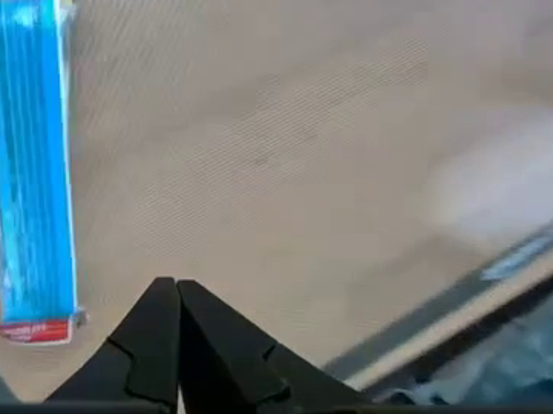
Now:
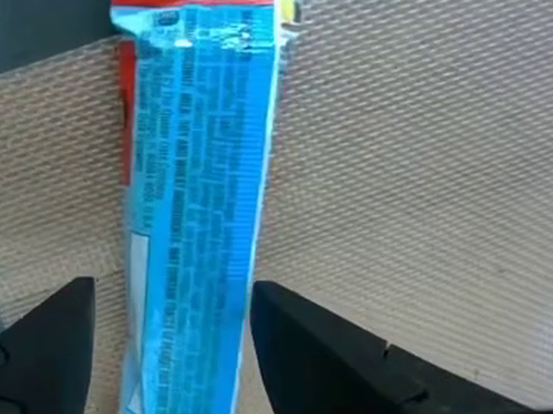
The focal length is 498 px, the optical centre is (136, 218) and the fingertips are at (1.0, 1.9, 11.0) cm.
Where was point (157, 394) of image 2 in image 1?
[19, 270]
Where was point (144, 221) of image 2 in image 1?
out of view
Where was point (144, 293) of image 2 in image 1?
out of view
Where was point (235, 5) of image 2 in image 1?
out of view
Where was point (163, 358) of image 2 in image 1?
[18, 244]
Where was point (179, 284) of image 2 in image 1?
[21, 189]
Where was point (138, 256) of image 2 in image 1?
out of view
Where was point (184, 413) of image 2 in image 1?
[40, 279]
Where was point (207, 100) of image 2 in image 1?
[14, 61]
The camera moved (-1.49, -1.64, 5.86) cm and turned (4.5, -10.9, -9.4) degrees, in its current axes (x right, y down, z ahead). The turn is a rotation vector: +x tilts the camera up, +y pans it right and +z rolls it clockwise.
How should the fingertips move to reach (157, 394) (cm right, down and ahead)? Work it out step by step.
Same point in image 1: (19, 270)
Lens distortion: small
Without the rotation = (19, 270) rotated by (-4.5, 10.9, 9.4) degrees = (105, 296)
Shift in y = 296 - 394 = -98 px
Pixels from centre = 296 - 218 = 78 px
Depth = (focal length * move down - pixels from centre * move ahead) / shift = (498 * (-1.64) - 78 * 5.86) / (-98) = (-816.72 - 457.08) / (-98) = -1273.8 / (-98) = 13.0 cm
Right of the camera = (x - centre x) * depth / focal length = (157 - 136) * 13.0 / 498 = 0.5 cm
Down from the camera = (y - centre y) * depth / focal length = (394 - 218) * 13.0 / 498 = 4.6 cm
Offset = (right, down, depth) - fingertips = (0.5, 4.6, 13.0) - (1.0, 1.9, 11.0) = (-0.5, 2.7, 2.0) cm
Would the fingertips close on that exact spot? no
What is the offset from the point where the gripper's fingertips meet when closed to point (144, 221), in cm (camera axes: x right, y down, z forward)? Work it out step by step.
Same point in image 1: out of view, so can't triangulate
Estimated depth ~ 11.0 cm
Right of the camera = (x - centre x) * depth / focal length = (144 - 136) * 11.0 / 498 = 0.2 cm
Down from the camera = (y - centre y) * depth / focal length = (221 - 218) * 11.0 / 498 = 0.1 cm
Offset = (right, down, depth) - fingertips = (0.2, 0.1, 11.0) - (1.0, 1.9, 11.0) = (-0.8, -1.8, 0.0) cm
Would the fingertips close on that exact spot? maybe
